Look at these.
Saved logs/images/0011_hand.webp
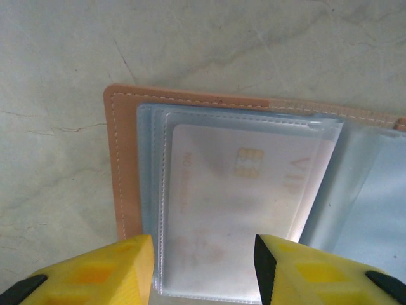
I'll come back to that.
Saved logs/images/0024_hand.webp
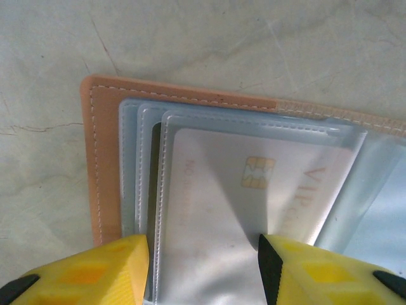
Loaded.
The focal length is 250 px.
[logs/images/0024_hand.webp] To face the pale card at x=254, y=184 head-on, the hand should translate 1 inch to the right and 1 inch up.
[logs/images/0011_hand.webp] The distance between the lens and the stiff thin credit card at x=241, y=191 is 4 inches.
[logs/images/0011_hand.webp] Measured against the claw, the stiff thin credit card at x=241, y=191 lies right.
